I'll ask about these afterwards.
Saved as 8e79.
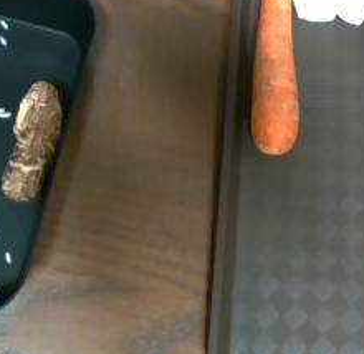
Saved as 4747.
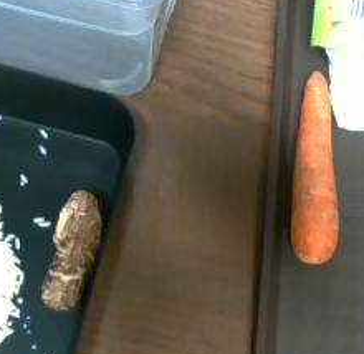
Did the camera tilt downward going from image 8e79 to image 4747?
no

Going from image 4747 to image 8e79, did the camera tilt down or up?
down

